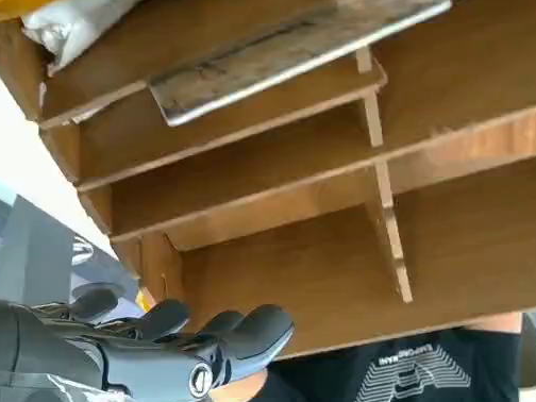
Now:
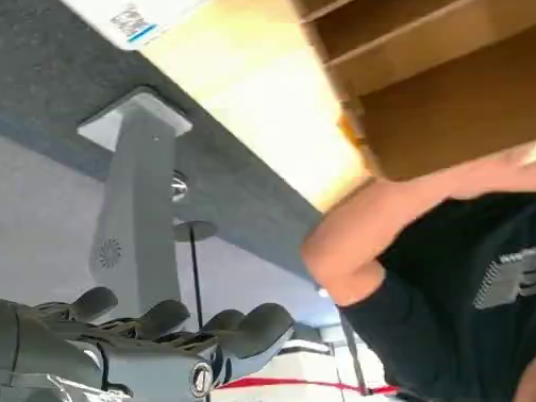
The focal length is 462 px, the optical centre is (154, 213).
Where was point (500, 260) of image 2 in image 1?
[378, 361]
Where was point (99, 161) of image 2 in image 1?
[0, 216]
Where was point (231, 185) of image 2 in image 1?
hidden
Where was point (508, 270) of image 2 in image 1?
[385, 372]
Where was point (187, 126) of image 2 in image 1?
hidden
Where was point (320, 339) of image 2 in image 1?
hidden
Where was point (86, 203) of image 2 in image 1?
out of view
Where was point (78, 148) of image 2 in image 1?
out of view
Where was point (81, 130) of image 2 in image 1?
out of view
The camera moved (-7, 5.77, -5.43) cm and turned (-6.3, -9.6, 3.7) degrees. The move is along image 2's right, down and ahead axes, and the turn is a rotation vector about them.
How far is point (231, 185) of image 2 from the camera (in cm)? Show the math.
In image 1: hidden, so can't triangulate
Estimated depth ≈ 212.7 cm
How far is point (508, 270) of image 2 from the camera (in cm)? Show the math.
In image 1: (385, 372)
Lens distortion: too large to triangulate
Estimated depth ≈ 73.4 cm
